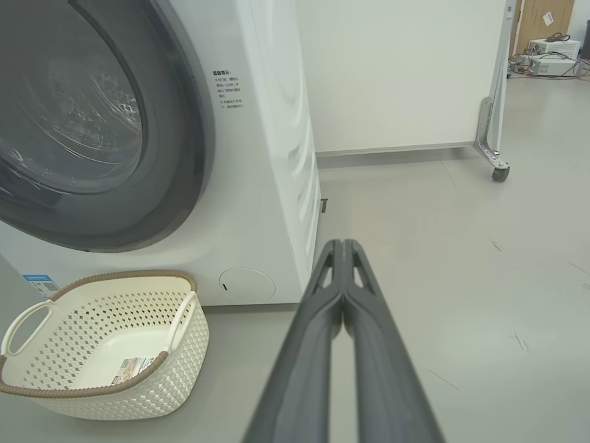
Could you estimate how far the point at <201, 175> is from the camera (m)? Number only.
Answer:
0.401
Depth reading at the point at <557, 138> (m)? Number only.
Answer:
1.061
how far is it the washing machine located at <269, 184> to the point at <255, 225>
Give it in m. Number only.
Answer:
0.081
